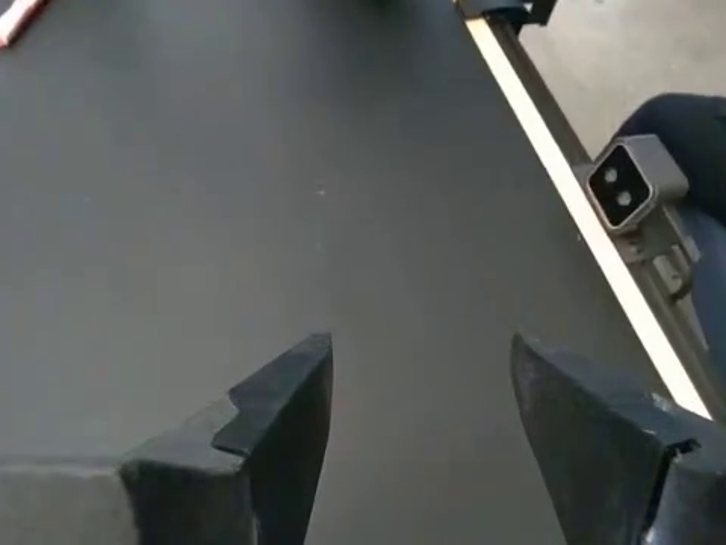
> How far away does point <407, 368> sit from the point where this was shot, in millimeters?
I'd estimate 273 mm.
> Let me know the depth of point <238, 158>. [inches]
Its depth is about 13.2 in.
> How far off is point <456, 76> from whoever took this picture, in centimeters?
Roughly 38.1 cm.
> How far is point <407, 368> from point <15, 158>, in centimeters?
That's roughly 29.0 cm.
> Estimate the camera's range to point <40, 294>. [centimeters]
Depth: 28.6 cm.
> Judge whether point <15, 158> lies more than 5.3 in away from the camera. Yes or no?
Yes.
